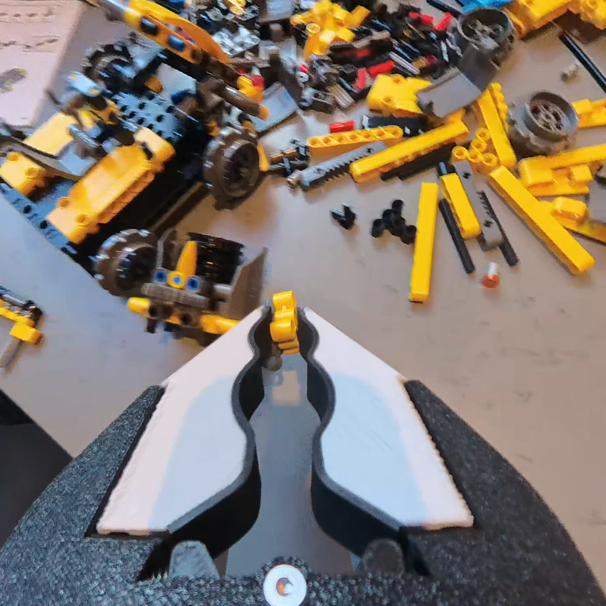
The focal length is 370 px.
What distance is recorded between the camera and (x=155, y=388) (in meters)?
0.09

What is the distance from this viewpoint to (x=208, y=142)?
0.744ft

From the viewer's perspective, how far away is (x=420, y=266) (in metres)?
0.20

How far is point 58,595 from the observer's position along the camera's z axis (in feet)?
0.15

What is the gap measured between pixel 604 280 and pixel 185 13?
333 mm

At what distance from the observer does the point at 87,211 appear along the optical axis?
0.19 meters

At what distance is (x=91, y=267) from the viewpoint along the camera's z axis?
204 mm

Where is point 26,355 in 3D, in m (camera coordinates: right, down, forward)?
(-0.162, 0.031, 0.208)

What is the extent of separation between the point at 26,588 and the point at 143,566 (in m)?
0.02

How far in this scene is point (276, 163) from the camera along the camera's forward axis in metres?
0.24

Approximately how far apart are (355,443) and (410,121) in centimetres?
22.0

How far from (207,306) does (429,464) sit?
120 mm

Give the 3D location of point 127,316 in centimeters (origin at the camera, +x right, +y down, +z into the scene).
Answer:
(-10.3, 0.9, 21.3)

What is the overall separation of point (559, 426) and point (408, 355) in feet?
0.25

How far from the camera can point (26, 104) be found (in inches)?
11.27

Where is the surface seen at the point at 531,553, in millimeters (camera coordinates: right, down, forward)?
(37, 41, 56)

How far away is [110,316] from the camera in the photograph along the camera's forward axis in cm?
21.4
